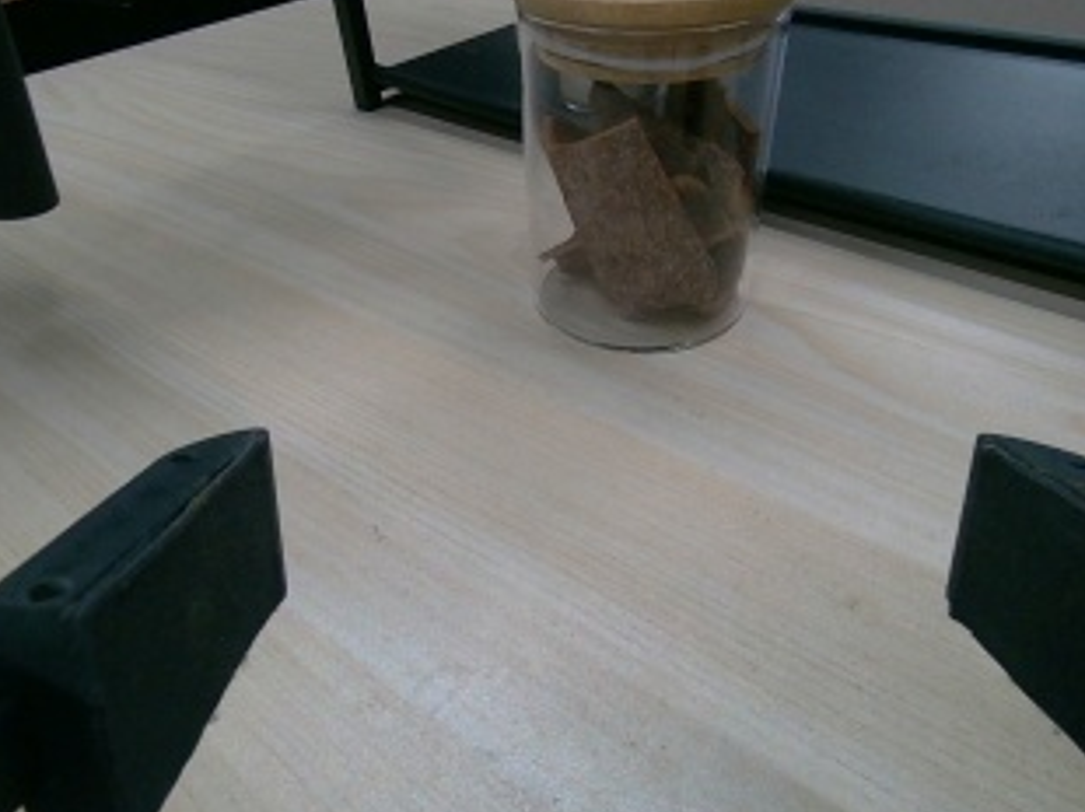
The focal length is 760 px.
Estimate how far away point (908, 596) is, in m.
0.147
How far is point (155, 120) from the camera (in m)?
0.366
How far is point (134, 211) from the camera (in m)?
0.289
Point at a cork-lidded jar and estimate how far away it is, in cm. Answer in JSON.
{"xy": [649, 61], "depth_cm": 16.2}
